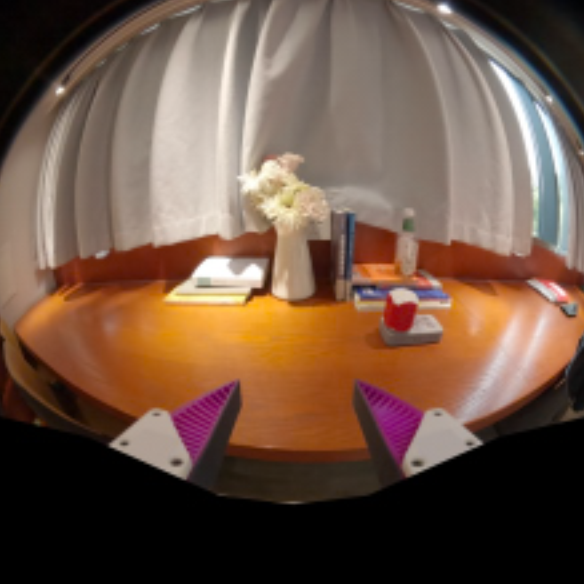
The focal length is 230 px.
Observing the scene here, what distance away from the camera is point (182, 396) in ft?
1.117

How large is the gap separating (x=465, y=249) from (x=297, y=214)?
0.687 metres

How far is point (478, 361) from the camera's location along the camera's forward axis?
1.154ft

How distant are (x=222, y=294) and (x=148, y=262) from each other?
46.9cm

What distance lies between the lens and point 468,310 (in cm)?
53.9

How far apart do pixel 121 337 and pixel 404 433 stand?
660mm

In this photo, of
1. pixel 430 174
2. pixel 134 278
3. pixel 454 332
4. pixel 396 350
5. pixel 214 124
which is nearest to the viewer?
pixel 396 350

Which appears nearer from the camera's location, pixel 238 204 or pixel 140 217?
pixel 238 204

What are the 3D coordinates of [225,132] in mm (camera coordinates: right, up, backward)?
(-180, 429, -497)

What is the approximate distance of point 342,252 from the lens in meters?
0.581

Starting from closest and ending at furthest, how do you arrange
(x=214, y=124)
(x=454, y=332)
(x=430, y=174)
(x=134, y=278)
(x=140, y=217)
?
(x=454, y=332) < (x=430, y=174) < (x=214, y=124) < (x=140, y=217) < (x=134, y=278)

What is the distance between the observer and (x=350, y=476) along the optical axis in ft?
2.441

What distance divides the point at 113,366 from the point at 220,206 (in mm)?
496

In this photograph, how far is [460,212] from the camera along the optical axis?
63.7 centimetres

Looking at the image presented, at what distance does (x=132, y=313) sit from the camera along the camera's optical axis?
61.6cm

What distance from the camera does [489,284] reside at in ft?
2.288

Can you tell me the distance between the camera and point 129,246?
0.682 metres

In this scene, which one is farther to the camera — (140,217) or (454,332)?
(140,217)

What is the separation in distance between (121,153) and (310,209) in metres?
0.719

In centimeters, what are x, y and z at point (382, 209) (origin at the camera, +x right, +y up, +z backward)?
(29.0, 26.6, -67.6)

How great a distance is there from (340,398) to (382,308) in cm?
31.7

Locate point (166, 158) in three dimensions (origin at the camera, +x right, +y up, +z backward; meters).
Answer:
(-0.385, 0.409, -0.549)

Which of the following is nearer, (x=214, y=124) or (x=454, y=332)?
(x=454, y=332)
